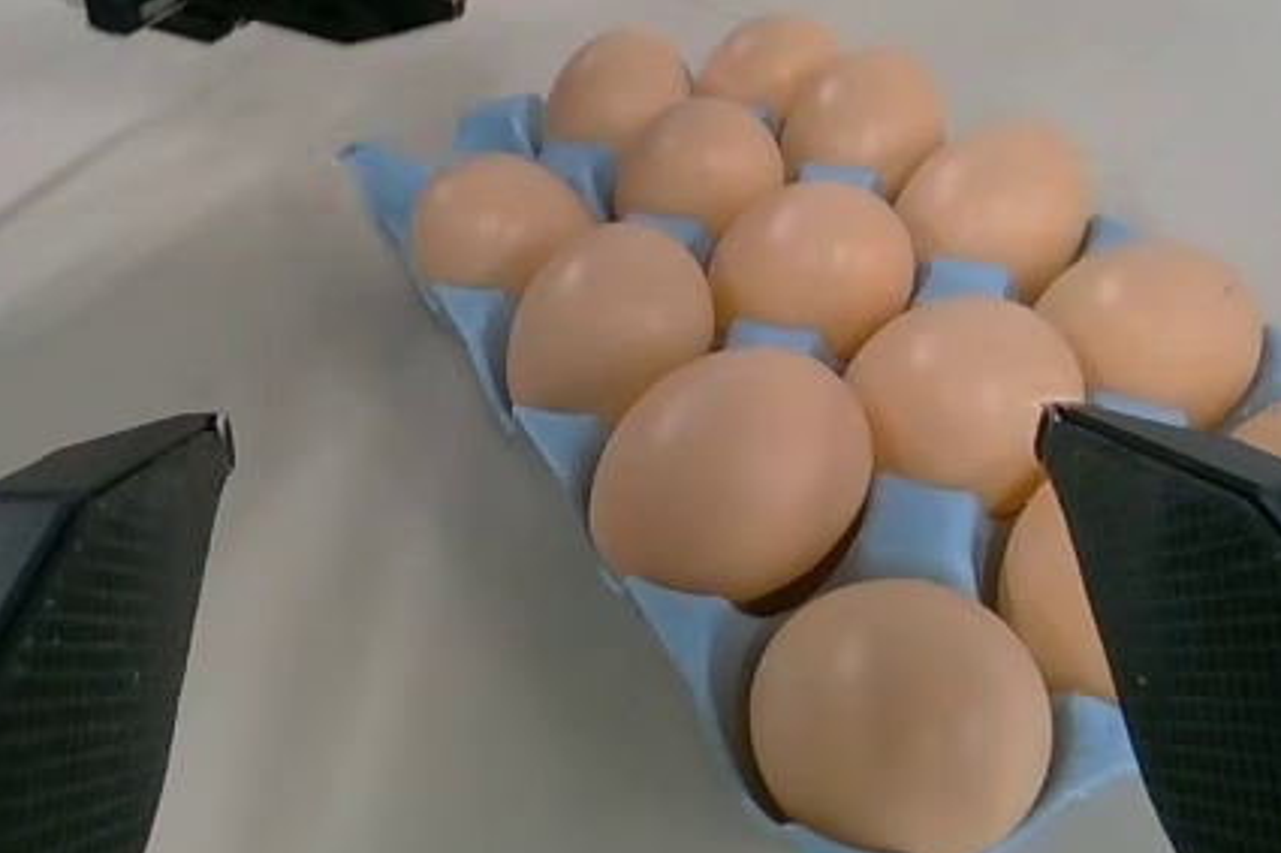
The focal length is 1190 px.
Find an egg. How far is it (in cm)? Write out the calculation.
Location: (902, 712)
Endpoints: (756, 678), (1049, 758)
Span in the image = √((1049 - 756)² + (758 - 678)²) = 304 px
Real span ≈ 4.1 cm
Depth = focal length × real span / span in the image = 1190 × 4.1 / 304 = 16.0 cm
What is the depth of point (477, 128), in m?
0.33
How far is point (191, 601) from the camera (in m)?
0.10
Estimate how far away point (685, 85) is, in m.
0.33
